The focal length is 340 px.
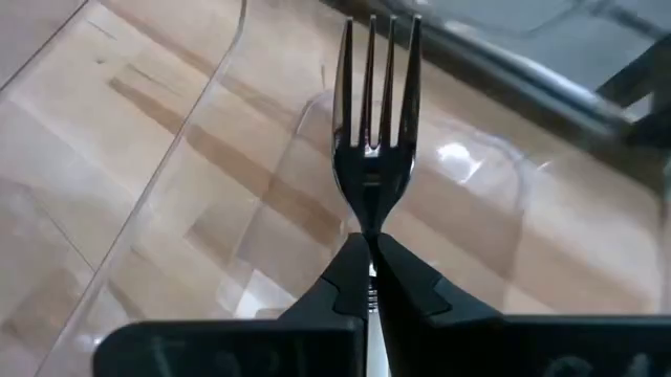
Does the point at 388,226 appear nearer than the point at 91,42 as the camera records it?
Yes

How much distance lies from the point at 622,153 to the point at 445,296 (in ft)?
0.689

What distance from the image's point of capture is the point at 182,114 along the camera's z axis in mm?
220

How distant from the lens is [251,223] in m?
0.198

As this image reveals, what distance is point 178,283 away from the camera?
0.619 ft

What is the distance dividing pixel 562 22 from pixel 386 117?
216mm

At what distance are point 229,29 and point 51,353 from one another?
22.2 centimetres

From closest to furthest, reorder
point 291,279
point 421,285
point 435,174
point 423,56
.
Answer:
point 421,285, point 291,279, point 435,174, point 423,56

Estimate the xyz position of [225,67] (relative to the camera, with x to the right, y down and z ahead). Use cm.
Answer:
(-7.9, -8.2, 23.1)

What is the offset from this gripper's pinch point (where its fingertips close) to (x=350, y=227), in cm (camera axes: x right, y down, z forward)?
(-0.6, 0.5, 8.7)

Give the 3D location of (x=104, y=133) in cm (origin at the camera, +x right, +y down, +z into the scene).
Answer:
(-15.2, -3.5, 21.5)

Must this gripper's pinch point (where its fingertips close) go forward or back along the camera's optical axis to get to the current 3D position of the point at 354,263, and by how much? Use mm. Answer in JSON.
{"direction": "back", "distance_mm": 28}

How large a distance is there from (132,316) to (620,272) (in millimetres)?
273

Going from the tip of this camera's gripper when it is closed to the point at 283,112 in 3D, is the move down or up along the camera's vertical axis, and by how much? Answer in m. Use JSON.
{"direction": "up", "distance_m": 0.067}

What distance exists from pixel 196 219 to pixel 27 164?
114 millimetres

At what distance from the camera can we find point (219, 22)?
0.242 m

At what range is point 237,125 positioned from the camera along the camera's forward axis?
0.218m

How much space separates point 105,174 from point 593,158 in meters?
0.302

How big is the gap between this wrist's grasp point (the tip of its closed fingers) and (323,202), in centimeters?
9.5

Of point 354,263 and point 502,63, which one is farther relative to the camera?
point 502,63

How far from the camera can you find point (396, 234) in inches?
7.62

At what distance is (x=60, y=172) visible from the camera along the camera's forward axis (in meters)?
0.206

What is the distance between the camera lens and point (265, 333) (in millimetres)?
34

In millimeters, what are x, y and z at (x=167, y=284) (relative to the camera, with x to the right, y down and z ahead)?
(-98, 54, 188)

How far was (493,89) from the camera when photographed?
224 millimetres

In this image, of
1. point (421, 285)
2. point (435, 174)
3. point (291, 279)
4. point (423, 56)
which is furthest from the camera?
point (423, 56)

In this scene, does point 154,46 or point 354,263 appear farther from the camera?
point 154,46
